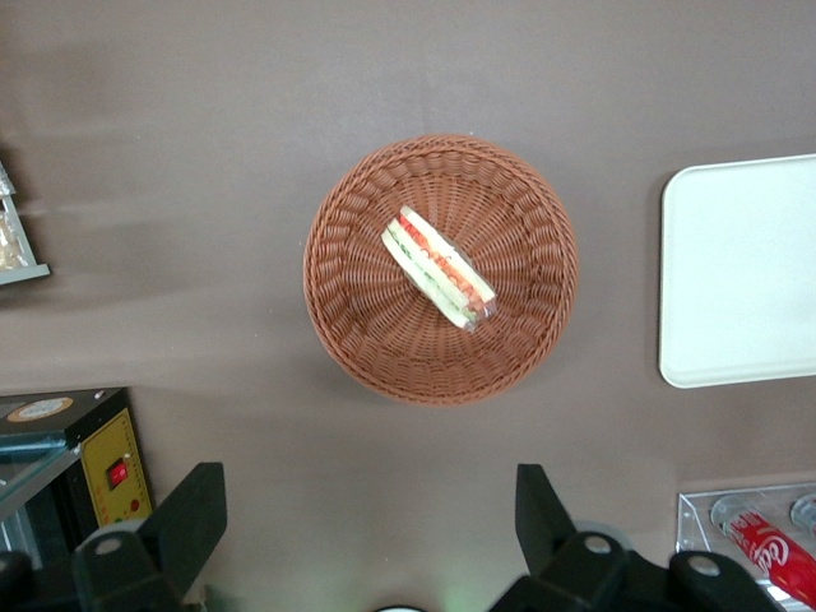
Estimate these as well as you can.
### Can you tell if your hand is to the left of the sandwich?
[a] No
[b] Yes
b

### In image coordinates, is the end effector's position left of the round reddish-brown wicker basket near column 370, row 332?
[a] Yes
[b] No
b

